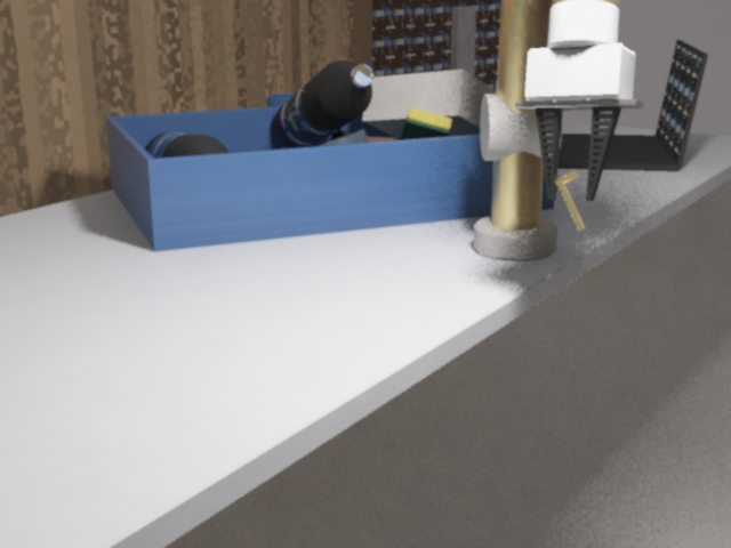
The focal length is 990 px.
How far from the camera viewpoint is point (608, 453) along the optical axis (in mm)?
2141

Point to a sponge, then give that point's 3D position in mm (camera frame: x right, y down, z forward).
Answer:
(425, 126), at (91, -224, 1500)

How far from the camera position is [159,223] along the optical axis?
1280 mm

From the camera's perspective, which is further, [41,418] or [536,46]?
[536,46]

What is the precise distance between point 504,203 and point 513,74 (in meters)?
0.162

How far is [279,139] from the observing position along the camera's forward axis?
5.630 ft

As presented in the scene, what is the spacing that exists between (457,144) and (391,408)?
1.085 meters

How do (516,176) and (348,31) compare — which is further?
(348,31)

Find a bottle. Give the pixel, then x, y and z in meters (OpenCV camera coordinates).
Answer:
[324,104], at (-0.059, -0.249, 1.453)

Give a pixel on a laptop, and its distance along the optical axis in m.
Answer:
(669, 126), 1.896 m

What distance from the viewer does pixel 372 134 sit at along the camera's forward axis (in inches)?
69.97

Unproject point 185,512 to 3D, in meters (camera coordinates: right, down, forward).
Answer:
(-0.127, 0.168, 0.701)

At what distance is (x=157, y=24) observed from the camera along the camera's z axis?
6.639 ft

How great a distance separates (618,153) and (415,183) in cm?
62.0

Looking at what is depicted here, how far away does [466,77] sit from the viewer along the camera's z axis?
1513 millimetres

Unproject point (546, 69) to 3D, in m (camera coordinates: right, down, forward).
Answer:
(0.178, -0.201, 0.972)

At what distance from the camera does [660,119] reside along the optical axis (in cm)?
201.7

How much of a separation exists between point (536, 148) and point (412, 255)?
20.5cm

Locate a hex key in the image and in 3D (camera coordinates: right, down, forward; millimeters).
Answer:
[569, 200], at (200, -72, 974)

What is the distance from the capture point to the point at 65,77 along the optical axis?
6.092ft

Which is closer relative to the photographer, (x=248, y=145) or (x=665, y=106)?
(x=248, y=145)
